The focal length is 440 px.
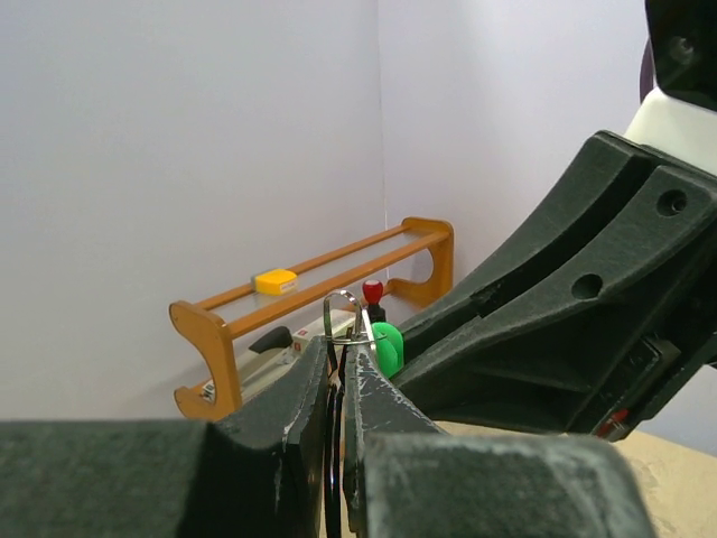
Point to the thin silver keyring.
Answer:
[347, 313]

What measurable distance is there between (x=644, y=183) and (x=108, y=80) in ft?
1.888

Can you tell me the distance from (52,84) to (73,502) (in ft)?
1.919

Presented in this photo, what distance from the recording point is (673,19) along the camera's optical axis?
0.413ft

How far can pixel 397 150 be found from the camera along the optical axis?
2.935 ft

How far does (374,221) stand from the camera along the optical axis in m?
0.938

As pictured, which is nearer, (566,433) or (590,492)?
(590,492)

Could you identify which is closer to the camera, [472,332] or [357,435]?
[357,435]

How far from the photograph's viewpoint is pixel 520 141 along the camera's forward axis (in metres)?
0.732

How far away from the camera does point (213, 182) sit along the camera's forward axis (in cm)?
63.4

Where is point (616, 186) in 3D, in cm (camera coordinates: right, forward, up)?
(8.0, 13.7, 2.7)

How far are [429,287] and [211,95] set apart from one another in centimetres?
50.3

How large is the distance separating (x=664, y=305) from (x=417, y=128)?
0.776 m

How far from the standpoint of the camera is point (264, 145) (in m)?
0.690

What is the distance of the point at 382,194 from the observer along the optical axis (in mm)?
944

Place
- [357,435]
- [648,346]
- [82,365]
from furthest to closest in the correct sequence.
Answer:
[82,365], [648,346], [357,435]

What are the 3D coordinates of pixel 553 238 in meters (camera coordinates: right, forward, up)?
(0.063, 0.145, 0.012)

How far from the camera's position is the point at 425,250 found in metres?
0.902
